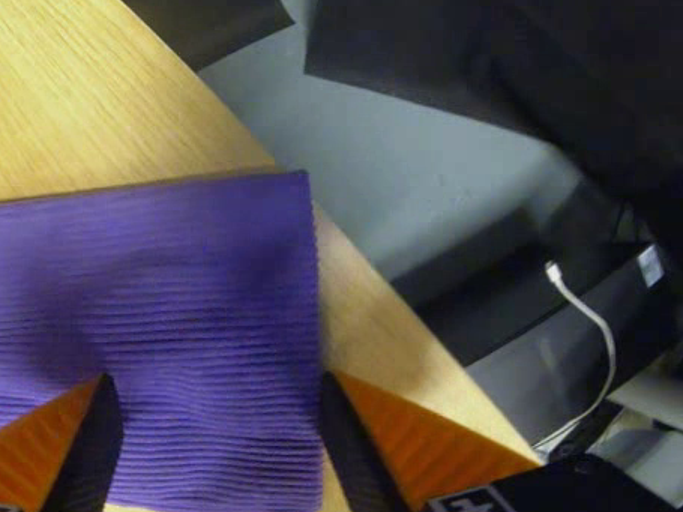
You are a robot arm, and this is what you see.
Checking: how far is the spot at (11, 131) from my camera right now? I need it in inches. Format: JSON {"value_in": 5.2}
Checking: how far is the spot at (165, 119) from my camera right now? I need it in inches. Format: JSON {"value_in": 5.5}
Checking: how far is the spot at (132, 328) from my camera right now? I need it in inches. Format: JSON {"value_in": 5.4}
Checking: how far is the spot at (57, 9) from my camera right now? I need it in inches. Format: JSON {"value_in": 5.2}
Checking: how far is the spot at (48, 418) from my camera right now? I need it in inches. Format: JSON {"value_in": 4.2}
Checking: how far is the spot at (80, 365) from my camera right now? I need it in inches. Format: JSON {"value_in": 5.4}
